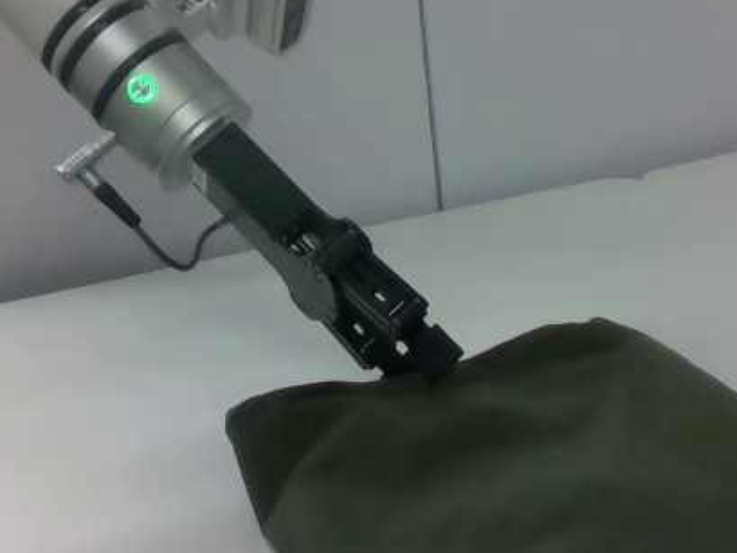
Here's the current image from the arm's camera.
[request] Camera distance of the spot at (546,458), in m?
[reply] About 0.476 meters from the camera.
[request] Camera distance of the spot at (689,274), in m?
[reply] About 0.670 meters from the camera.
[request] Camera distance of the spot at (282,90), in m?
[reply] About 0.829 meters from the camera.
